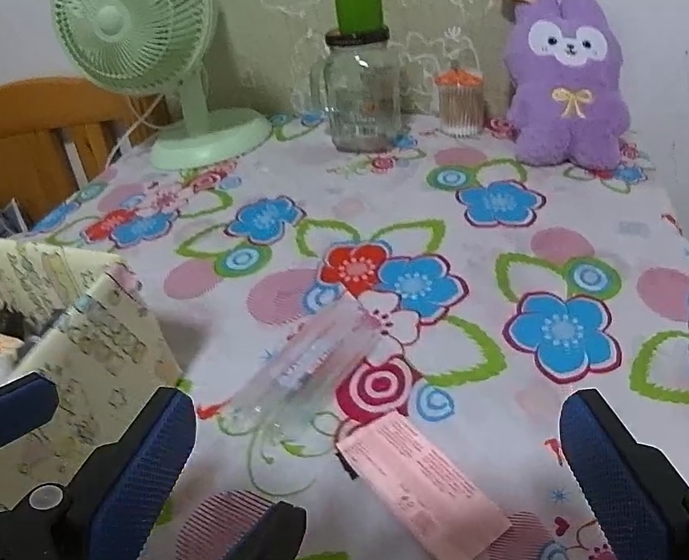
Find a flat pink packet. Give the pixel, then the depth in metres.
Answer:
(424, 480), 0.226 metres

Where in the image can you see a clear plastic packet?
[300,367]

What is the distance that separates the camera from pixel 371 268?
1.247ft

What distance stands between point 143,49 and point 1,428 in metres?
0.459

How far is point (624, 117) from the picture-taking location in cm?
45.2

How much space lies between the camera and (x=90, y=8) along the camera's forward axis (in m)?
0.428

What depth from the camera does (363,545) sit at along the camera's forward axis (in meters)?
0.211

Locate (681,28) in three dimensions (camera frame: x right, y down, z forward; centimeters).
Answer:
(42.0, -31.5, 45.5)

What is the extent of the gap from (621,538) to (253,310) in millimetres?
309

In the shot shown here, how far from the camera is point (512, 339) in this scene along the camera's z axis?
302 mm

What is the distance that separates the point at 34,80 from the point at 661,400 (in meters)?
1.060

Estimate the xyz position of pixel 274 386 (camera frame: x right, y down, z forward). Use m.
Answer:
(-0.040, 0.060, 0.275)

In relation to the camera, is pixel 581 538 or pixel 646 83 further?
pixel 646 83

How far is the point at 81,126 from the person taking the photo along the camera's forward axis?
79.9 cm

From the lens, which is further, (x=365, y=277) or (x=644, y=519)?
(x=365, y=277)

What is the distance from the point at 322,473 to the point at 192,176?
428mm

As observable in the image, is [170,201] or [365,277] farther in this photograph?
[170,201]

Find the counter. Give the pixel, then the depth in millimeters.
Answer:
[589, 199], 425 millimeters

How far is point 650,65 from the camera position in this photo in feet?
1.641

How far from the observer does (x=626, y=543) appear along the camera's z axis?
0.236 feet
